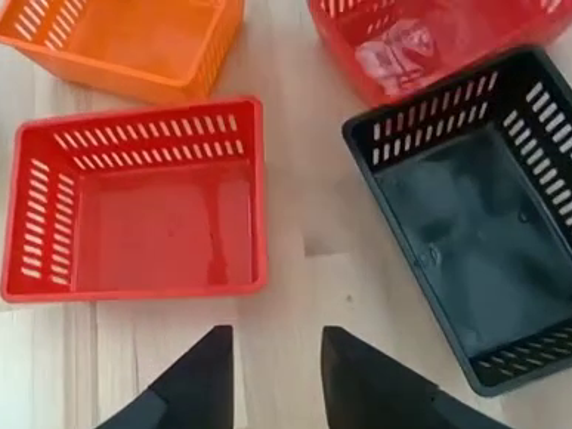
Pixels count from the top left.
Question: For the orange basket at (139, 49) to come late in a sideways sweep across the picture, which side should the sweep start on, right or left?
Answer: right

Question: Would shoving the red basket at (136, 224) rightward bring it closer to the middle of the picture?
Answer: yes

Question: On which side should I place a label so it stays clear of the black basket at (556, 272), left or right?
Answer: left

Question: Sliding the camera sideways to centre the orange basket at (139, 49), which way should it move, right or left?
Answer: left

